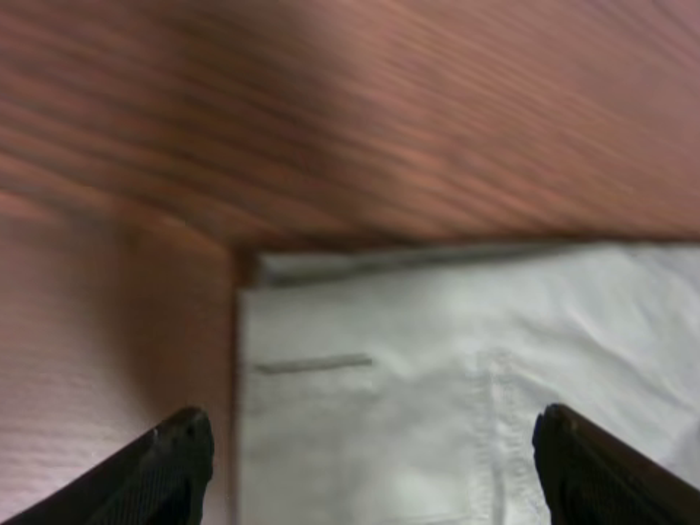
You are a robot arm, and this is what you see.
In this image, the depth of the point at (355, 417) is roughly 20.5cm.
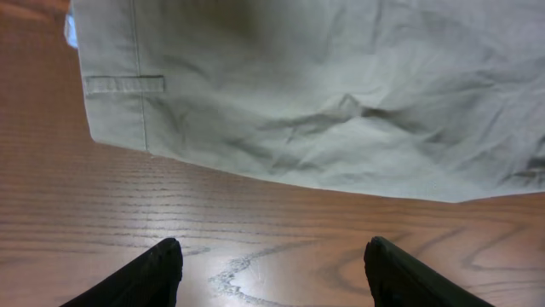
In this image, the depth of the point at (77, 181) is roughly 21.7cm.
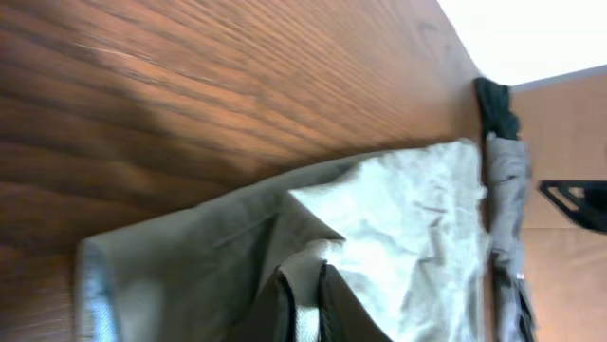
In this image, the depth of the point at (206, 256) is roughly 12.3cm.
